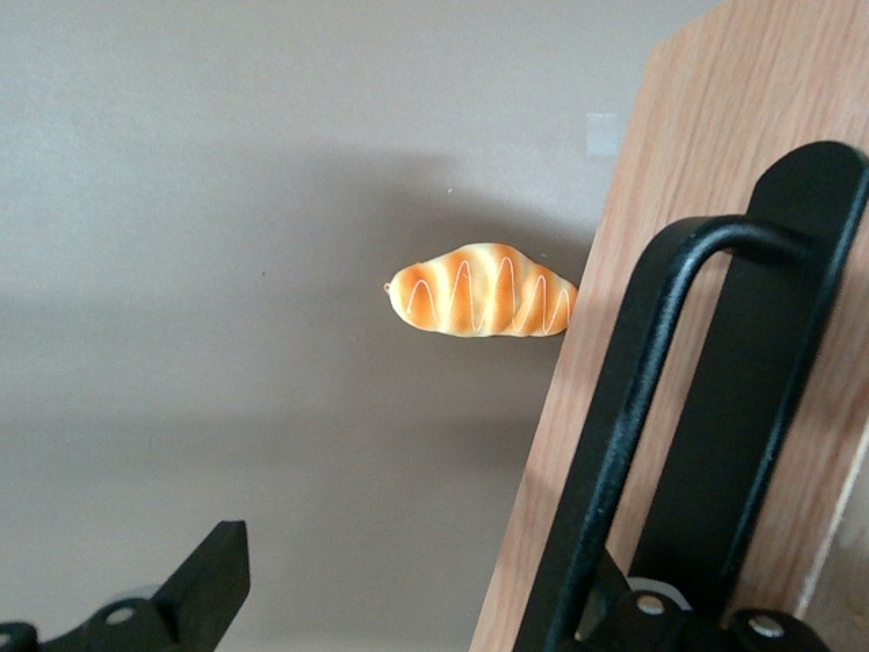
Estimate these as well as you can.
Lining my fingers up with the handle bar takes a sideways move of 50 millimetres to the right.
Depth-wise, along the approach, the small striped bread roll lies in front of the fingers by 174 millimetres.
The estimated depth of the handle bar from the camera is 100 millimetres.
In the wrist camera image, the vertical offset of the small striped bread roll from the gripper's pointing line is 49 millimetres up.
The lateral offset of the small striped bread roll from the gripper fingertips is 36 millimetres to the right.
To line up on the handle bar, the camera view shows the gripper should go up.
